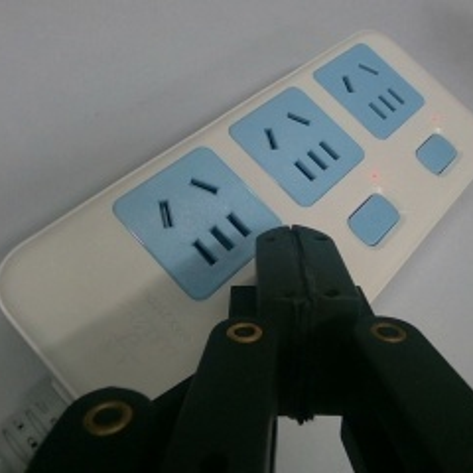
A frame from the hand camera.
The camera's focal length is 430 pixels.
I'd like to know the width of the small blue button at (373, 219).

~11mm

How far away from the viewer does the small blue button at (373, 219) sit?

~131mm

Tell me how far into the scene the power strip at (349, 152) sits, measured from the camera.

~139mm

